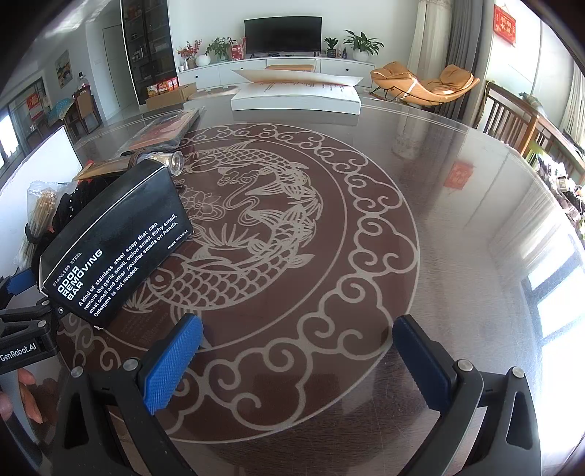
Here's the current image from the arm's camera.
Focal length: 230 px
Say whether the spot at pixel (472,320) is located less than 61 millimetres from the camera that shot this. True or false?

False

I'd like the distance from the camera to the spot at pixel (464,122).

~1516 millimetres

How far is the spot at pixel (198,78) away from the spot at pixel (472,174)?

~3130 millimetres

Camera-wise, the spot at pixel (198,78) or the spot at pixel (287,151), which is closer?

The spot at pixel (287,151)

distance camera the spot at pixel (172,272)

~133 millimetres

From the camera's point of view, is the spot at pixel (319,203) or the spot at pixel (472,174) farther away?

The spot at pixel (472,174)

